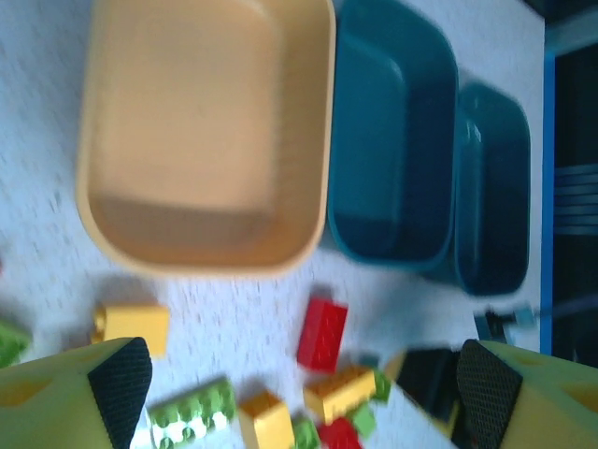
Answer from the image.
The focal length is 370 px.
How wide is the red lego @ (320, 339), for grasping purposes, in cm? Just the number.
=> 3.7
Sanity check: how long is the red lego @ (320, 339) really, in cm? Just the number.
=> 6.5
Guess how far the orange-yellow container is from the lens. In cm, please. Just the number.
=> 28.8
